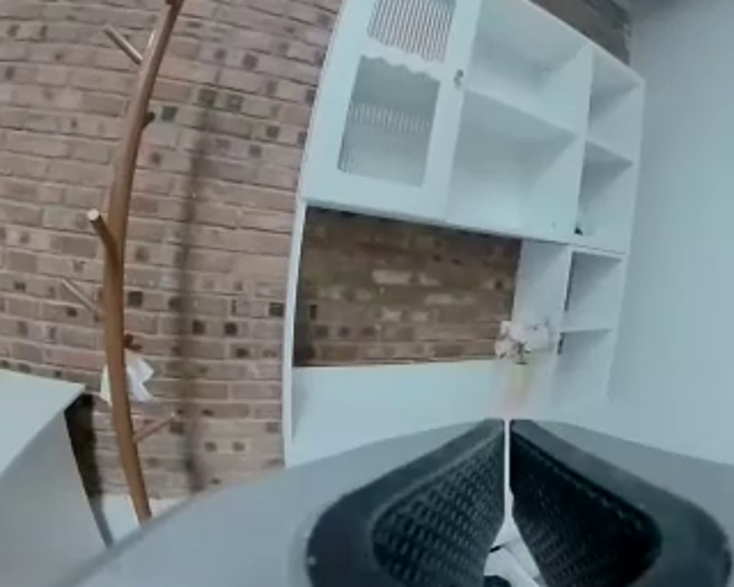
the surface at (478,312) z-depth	1162 millimeters
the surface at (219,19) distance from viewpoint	816 millimeters
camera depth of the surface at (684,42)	808 millimeters
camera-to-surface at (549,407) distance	930 millimeters
